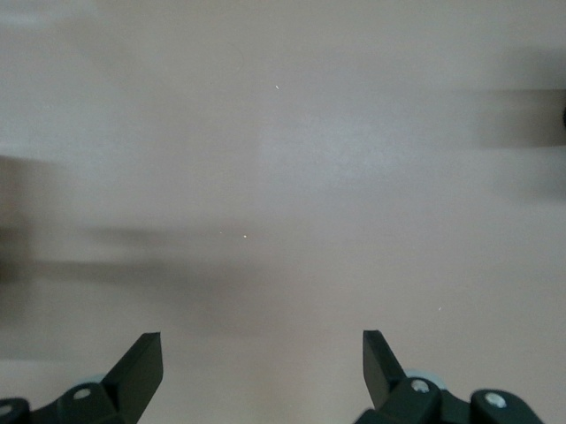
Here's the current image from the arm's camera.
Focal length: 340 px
Question: Looking at this photo, what's the depth of the spot at pixel (449, 405)?
Answer: 10.1 cm

Question: how far apart the spot at pixel (505, 351) and the spot at pixel (49, 186)
Answer: 91.8 cm

Question: If I'm looking through this camera, how far away is the spot at pixel (204, 37)?
Answer: 60.3 cm

Question: Distance of the spot at pixel (49, 186) from the lens?
Answer: 63.5 cm

Question: Tell me if the spot at pixel (505, 351) is farther away than the spot at pixel (390, 389). Reply YES or NO.
Answer: YES

Question: Depth reading at the spot at pixel (83, 375)?
Answer: 67.1 cm

